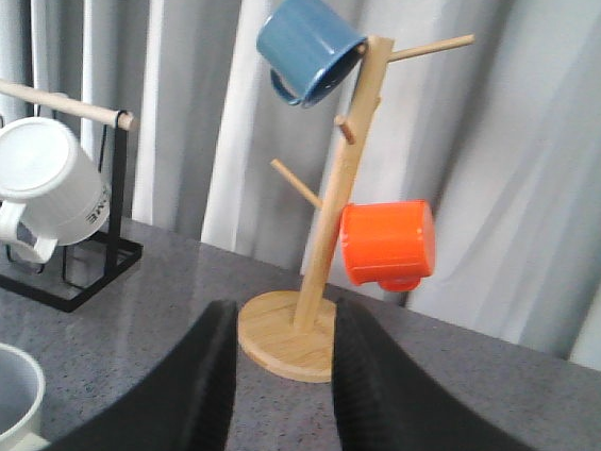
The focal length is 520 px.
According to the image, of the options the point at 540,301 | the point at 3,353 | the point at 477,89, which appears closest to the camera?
the point at 3,353

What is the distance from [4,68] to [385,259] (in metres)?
0.535

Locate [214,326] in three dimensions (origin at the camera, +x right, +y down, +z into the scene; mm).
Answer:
(-17, 19, 100)

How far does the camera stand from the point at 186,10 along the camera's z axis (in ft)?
1.926

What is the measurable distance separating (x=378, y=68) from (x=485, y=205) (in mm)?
211

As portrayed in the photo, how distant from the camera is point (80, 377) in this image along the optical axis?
0.421 m

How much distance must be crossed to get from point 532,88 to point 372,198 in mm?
189

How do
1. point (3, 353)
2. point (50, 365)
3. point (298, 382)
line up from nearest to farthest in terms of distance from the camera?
point (3, 353), point (50, 365), point (298, 382)

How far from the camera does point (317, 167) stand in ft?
2.038

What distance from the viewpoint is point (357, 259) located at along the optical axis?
44.6 cm

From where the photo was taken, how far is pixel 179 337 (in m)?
0.492

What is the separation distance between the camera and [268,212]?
0.664 metres

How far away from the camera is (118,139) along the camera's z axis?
1.596ft

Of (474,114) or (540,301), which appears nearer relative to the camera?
(474,114)

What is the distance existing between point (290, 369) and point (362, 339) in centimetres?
39.3

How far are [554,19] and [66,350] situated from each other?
0.515 m

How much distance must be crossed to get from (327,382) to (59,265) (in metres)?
0.296

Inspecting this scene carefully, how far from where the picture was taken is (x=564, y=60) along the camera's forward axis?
0.480 m

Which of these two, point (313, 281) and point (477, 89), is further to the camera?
point (477, 89)

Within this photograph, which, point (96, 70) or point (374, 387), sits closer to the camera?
point (374, 387)

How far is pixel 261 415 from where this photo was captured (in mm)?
425

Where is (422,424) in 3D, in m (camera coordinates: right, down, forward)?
(0.015, 0.024, 0.066)

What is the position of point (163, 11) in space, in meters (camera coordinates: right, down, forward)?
(-0.151, -0.236, 0.570)
